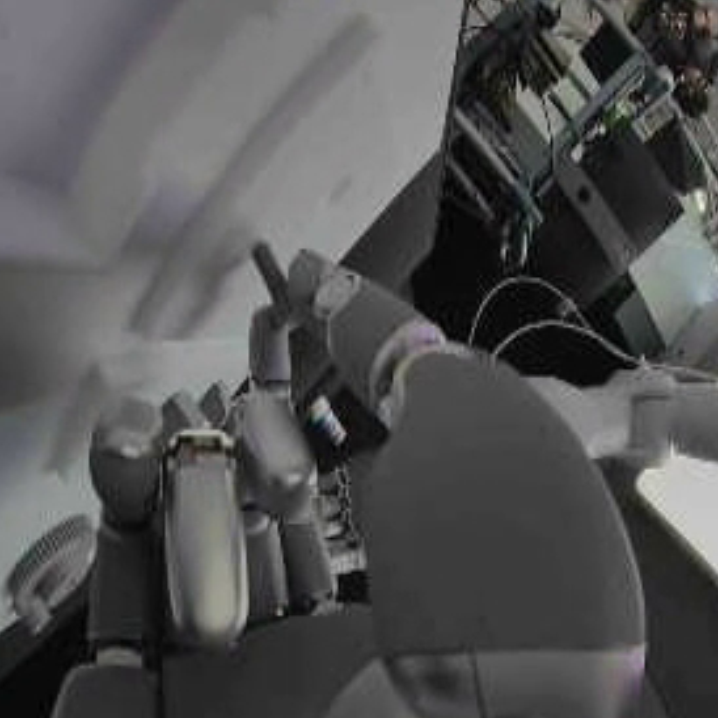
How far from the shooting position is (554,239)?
3.512ft

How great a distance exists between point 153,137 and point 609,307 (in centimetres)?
403.6

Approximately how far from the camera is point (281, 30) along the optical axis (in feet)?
0.236

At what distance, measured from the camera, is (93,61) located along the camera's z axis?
0.043 m

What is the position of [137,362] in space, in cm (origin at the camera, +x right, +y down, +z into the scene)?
(-8.6, 0.0, 12.1)

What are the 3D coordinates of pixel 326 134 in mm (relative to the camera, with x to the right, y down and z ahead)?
(-11, -66, 120)

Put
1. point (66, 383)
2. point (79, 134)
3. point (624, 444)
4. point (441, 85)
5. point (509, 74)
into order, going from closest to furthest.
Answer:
point (79, 134), point (66, 383), point (441, 85), point (624, 444), point (509, 74)

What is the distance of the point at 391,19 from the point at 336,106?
3.0 centimetres

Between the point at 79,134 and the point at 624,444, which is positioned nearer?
the point at 79,134

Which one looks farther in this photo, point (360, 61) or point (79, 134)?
point (360, 61)

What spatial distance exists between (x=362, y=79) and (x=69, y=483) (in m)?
0.186

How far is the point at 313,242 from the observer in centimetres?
18.4

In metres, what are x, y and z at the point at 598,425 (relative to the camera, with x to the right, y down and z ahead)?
(0.321, 0.064, 0.405)

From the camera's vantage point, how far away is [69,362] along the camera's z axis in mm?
86

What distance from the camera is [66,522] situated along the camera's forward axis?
5.61 inches

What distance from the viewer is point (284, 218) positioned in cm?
14.0

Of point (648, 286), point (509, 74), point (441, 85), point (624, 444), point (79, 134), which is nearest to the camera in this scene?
point (79, 134)

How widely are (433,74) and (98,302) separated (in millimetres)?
160

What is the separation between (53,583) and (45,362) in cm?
13.6

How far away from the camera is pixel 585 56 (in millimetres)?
1048

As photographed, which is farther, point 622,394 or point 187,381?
point 622,394

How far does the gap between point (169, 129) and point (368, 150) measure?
0.350 feet

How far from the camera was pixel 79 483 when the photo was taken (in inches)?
5.29
